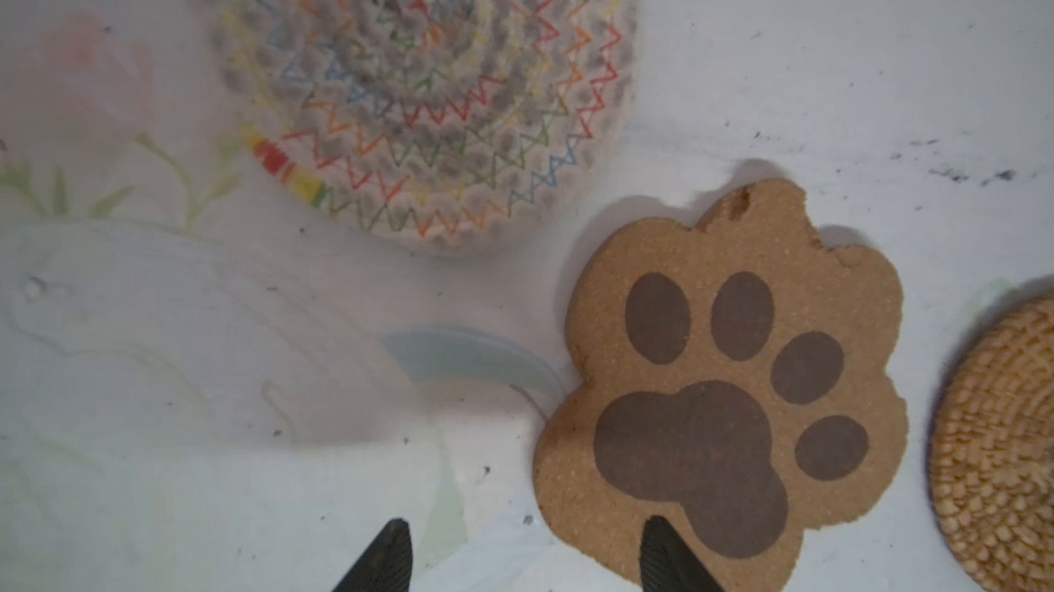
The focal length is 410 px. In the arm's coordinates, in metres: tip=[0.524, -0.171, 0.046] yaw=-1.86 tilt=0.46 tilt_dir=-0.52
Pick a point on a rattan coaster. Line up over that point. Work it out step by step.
Rattan coaster: at (1000, 502)
Where the gripper would land: (513, 490)
Gap right in the picture ≈ 0.165 m
Gap up in the picture ≈ -0.010 m
Picture right, in the arm's axes = (cos(yaw), sin(yaw)) = (cos(-1.86), sin(-1.86)) = (-0.285, -0.958)
Picture up, in the arm's axes = (-sin(yaw), cos(yaw)) = (0.958, -0.285)
Move = gap right × picture right + gap up × picture up = 0.165 × (-0.285, -0.958) + (-0.010) × (0.958, -0.285) = (-0.057, -0.155) m
Target = tip + move = (0.524, -0.171) + (-0.057, -0.155) = (0.467, -0.326) m
Distance to move = √((-0.057)² + (-0.155)²) = 0.165 m
Lined up before the move (within 0.02 m)? 0.165 ≥ 0.02, so no
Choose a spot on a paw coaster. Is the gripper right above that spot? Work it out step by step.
Paw coaster: at (732, 424)
Where the gripper would land: (513, 490)
Gap right in the picture ≈ 0.065 m
Gap up in the picture ≈ 0.018 m
Picture right, in the arm's axes = (cos(yaw), sin(yaw)) = (cos(-1.86), sin(-1.86)) = (-0.285, -0.958)
Picture up, in the arm's axes = (-sin(yaw), cos(yaw)) = (0.958, -0.285)
Move = gap right × picture right + gap up × picture up = 0.065 × (-0.285, -0.958) + 0.018 × (0.958, -0.285) = (-0.001, -0.067) m
Target = tip + move = (0.524, -0.171) + (-0.001, -0.067) = (0.523, -0.238) m
Distance to move = √((-0.001)² + (-0.067)²) = 0.067 m
Lined up (within 0.02 m)? 0.067 ≥ 0.02, so no
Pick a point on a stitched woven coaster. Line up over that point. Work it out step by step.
Stitched woven coaster: at (431, 85)
Where the gripper would land: (513, 490)
Gap right in the picture ≈ -0.022 m
Gap up in the picture ≈ 0.103 m
Picture right, in the arm's axes = (cos(yaw), sin(yaw)) = (cos(-1.86), sin(-1.86)) = (-0.285, -0.958)
Picture up, in the arm's axes = (-sin(yaw), cos(yaw)) = (0.958, -0.285)
Move = gap right × picture right + gap up × picture up = -0.022 × (-0.285, -0.958) + 0.103 × (0.958, -0.285) = (0.105, -0.008) m
Target = tip + move = (0.524, -0.171) + (0.105, -0.008) = (0.629, -0.179) m
Distance to move = √(0.105² + (-0.008)²) = 0.105 m
Lined up before the move (within 0.02 m)? 0.105 ≥ 0.02, so no
